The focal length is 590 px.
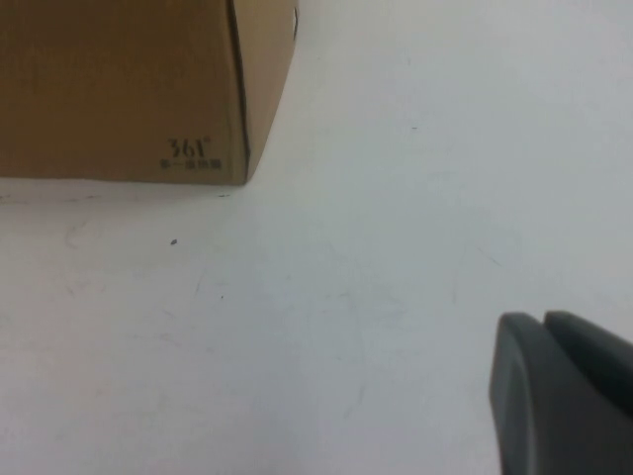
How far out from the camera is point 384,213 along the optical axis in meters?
0.345

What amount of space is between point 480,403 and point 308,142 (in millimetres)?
217

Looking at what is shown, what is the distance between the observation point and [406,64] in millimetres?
484

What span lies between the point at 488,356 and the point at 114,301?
0.597ft

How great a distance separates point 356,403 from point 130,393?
98mm

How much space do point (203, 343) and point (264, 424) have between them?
0.052 meters

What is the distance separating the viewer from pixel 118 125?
348mm

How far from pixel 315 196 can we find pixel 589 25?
0.342m

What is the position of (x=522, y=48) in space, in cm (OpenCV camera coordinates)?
(17.8, -16.2, 49.8)

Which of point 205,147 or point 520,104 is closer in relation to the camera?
point 205,147

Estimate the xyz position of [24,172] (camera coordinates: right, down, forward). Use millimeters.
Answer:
(-180, -45, 381)

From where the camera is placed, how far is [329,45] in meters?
0.515

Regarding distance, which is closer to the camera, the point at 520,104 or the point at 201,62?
the point at 201,62

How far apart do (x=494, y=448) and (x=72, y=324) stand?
19.9 centimetres

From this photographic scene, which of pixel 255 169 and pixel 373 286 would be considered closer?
pixel 373 286

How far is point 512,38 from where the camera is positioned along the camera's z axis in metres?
0.516

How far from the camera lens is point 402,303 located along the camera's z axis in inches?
11.54

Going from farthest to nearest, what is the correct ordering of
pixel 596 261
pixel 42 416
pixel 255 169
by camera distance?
pixel 255 169 → pixel 596 261 → pixel 42 416

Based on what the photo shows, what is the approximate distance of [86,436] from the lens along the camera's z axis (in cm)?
24.5

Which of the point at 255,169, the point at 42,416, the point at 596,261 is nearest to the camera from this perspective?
the point at 42,416

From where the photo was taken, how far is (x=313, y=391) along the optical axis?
25.7 centimetres

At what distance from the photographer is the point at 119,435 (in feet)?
0.803

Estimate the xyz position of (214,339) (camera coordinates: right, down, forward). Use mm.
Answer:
(-44, 45, 280)
